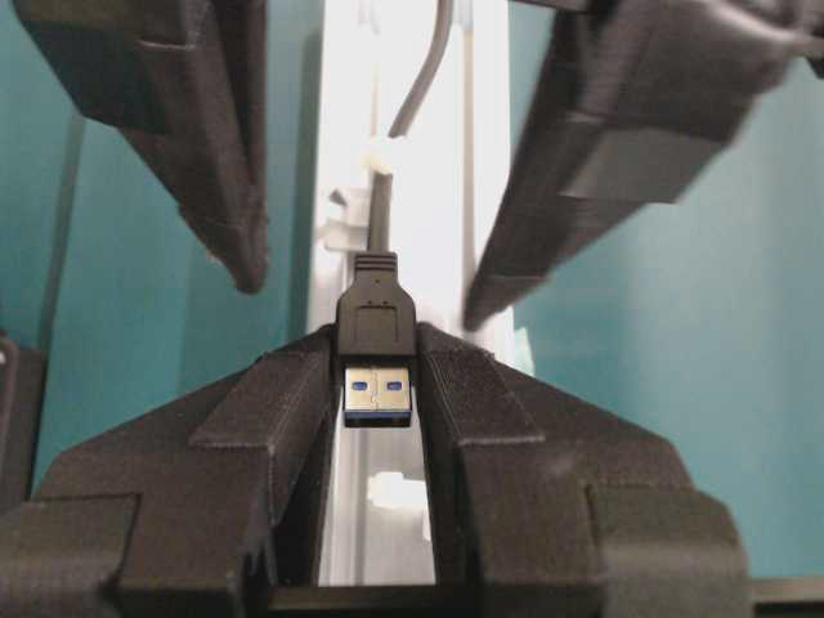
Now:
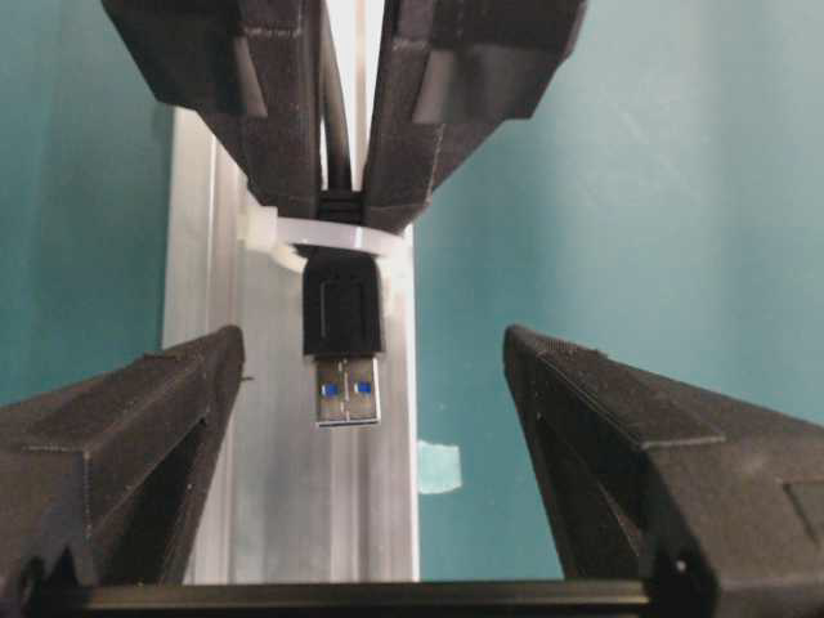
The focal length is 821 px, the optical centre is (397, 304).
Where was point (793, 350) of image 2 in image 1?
out of view
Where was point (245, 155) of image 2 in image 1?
moved
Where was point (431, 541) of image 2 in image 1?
out of view
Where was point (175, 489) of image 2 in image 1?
on the gripper
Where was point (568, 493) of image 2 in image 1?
on the gripper
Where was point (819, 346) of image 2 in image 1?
out of view
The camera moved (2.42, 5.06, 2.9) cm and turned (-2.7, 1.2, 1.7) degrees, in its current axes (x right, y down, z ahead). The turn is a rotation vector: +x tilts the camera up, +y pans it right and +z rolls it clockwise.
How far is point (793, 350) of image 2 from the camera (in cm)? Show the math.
Match in image 1: out of view, so can't triangulate
Depth by eye ≈ 22.1 cm
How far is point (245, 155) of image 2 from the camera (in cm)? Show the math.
Match in image 1: it moved, so can't triangulate
Depth by eye ≈ 12.9 cm
